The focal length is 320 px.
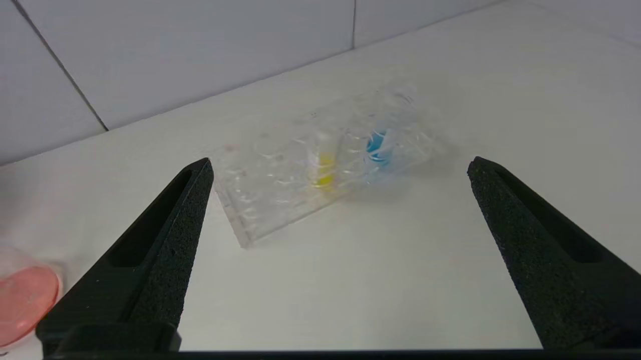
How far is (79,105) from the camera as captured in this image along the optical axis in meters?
0.40

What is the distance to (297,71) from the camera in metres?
0.52

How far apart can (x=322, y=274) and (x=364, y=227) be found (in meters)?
0.07

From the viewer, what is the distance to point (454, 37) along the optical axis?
0.58 meters

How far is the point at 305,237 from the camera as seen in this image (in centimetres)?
33.6

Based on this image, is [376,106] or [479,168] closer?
[479,168]

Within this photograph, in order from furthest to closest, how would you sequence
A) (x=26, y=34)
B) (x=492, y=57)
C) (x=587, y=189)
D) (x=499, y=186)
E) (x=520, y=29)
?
(x=520, y=29), (x=492, y=57), (x=587, y=189), (x=26, y=34), (x=499, y=186)

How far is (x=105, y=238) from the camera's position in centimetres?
33.7

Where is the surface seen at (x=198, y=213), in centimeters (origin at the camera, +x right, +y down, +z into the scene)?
(-3.8, 1.1, 10.2)

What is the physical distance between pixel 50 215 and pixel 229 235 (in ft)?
0.68

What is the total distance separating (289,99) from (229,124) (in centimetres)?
9.5

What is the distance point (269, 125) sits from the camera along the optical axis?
1.444 feet

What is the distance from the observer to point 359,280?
306mm

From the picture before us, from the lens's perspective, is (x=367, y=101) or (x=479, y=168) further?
(x=367, y=101)

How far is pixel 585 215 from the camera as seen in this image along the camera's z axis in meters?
0.34

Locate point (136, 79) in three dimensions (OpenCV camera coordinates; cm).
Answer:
(-23.4, -12.8, 41.7)

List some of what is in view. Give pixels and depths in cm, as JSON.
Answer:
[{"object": "pink bowl", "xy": [22, 305], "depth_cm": 29.2}]

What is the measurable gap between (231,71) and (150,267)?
452mm
